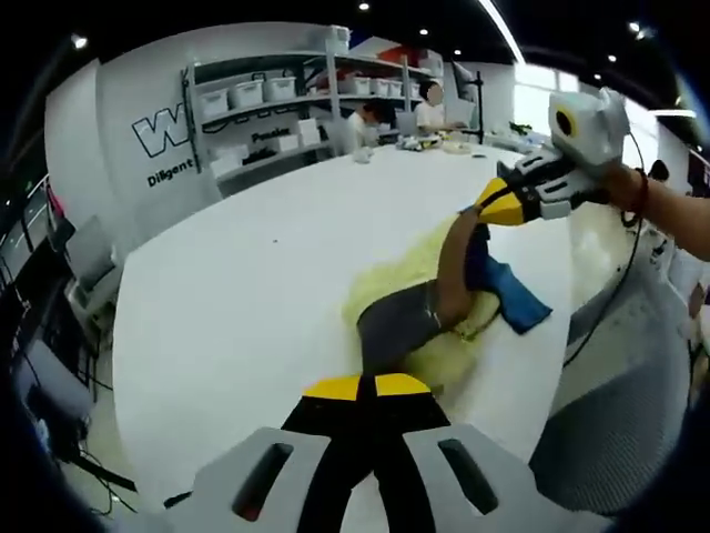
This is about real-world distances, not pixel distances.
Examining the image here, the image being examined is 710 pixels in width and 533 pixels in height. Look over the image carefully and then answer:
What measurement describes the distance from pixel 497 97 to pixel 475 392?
18.929 feet

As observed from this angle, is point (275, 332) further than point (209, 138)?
No

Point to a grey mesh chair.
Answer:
(620, 410)

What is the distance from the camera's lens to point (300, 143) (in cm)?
222.7

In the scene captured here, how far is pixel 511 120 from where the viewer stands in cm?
356.2

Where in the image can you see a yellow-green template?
(413,259)

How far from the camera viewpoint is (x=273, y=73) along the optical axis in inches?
79.51

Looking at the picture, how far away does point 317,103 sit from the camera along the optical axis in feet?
8.492

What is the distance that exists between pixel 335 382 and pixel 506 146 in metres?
3.693

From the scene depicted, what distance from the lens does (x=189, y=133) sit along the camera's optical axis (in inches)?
64.23

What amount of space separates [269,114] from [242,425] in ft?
9.895

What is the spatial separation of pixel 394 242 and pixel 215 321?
14.40 inches

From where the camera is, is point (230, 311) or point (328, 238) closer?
point (230, 311)

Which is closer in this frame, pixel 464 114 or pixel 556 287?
pixel 556 287

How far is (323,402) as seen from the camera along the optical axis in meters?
0.076

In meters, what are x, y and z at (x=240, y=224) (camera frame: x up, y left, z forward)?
(0.123, 0.356, 0.625)

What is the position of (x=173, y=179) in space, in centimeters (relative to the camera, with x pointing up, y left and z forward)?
(89.3, 191.7, 172.2)

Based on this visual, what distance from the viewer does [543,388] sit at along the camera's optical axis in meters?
0.192

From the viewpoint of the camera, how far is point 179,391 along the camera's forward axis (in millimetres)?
222

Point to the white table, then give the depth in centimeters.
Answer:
(244, 289), 39.1 centimeters
